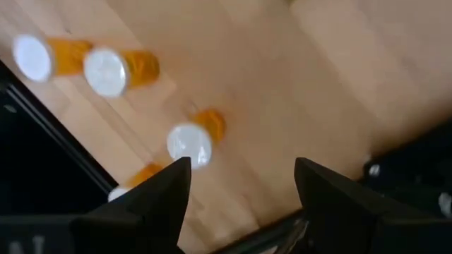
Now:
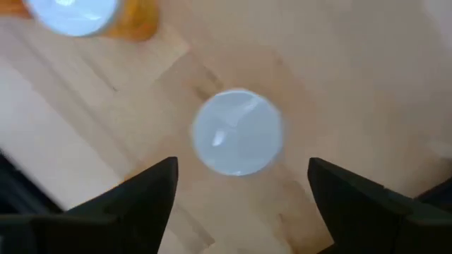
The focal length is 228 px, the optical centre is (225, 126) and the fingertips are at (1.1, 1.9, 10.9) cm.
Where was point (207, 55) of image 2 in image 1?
[187, 90]
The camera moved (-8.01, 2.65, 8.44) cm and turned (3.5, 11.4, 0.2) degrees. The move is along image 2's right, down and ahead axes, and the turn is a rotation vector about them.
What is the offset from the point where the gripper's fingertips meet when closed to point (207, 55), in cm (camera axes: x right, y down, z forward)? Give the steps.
In image 1: (187, 90)
Lens distortion: small
Corrected for the turn = (187, 90) rotated by (-3.5, -11.4, -0.2) degrees = (139, 103)
Shift in x = 139 - 207 = -68 px
Pixels from centre = 139 - 225 = -86 px
Depth = (focal length * move right - pixels from centre * move ahead) / shift = (228 * (-8.01) - (-86) * 8.44) / (-68) = (-1826.28 - (-725.84)) / (-68) = -1100.44 / (-68) = 16.2 cm
Right of the camera = (x - centre x) * depth / focal length = (207 - 225) * 16.2 / 228 = -1.3 cm
Down from the camera = (y - centre y) * depth / focal length = (55 - 126) * 16.2 / 228 = -5.0 cm
Offset = (right, down, depth) - fingertips = (-1.3, -5.0, 16.2) - (1.1, 1.9, 10.9) = (-2.4, -6.9, 5.3) cm
Between the fingers? no
